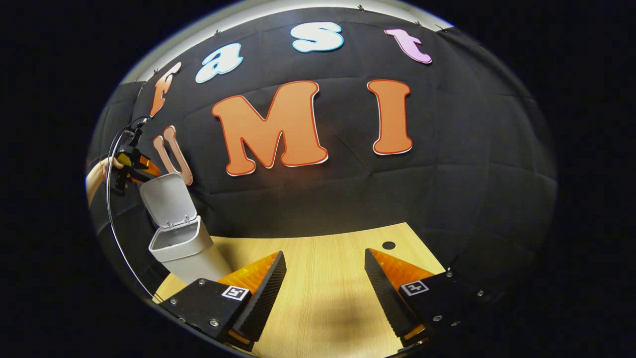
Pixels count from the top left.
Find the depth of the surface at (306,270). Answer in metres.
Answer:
0.529m
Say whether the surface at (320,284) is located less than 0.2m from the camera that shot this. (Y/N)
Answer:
N
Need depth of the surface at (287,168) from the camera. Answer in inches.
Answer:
22.1in
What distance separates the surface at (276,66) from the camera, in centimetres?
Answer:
40.4cm
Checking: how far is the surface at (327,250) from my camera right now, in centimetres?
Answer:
63.0cm
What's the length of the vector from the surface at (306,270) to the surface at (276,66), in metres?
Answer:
0.852m
